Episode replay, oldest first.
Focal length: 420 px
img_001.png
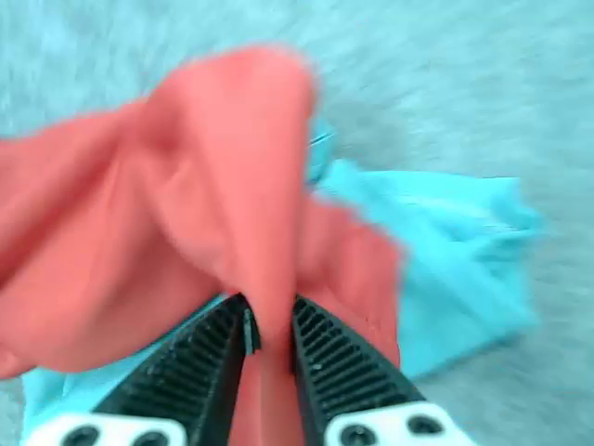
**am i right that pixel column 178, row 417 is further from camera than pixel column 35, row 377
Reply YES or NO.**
NO

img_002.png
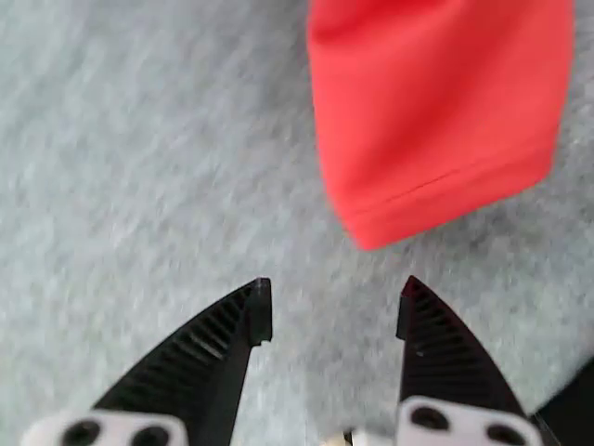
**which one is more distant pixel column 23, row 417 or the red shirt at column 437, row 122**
pixel column 23, row 417

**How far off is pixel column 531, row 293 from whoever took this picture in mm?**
189 millimetres

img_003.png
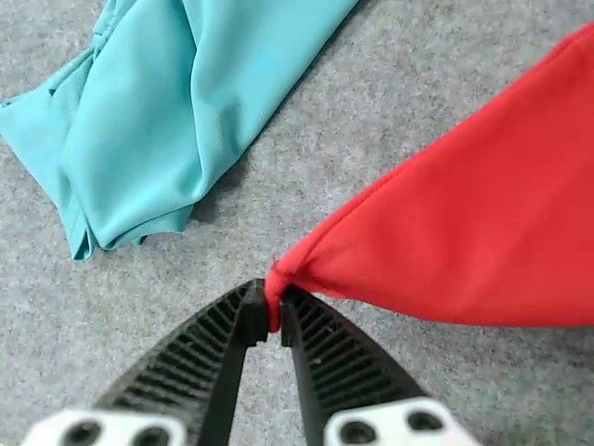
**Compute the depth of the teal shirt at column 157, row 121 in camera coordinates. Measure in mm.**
203 millimetres

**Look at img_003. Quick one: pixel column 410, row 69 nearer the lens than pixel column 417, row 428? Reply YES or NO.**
NO

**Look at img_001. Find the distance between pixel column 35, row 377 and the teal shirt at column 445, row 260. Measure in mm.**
194 millimetres

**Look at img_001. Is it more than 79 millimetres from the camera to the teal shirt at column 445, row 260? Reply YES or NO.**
YES

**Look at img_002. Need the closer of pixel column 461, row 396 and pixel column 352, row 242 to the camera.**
pixel column 461, row 396

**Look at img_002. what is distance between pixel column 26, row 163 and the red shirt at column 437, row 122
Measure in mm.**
174 millimetres

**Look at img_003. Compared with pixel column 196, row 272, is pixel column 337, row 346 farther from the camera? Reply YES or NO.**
NO

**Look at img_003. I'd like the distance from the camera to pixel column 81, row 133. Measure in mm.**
199 millimetres

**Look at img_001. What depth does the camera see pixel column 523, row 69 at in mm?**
216 millimetres

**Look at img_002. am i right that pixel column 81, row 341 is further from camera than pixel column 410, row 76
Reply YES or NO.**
YES

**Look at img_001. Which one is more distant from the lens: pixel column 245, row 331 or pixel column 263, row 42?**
pixel column 263, row 42

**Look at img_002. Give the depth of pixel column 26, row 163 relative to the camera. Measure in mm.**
186 millimetres

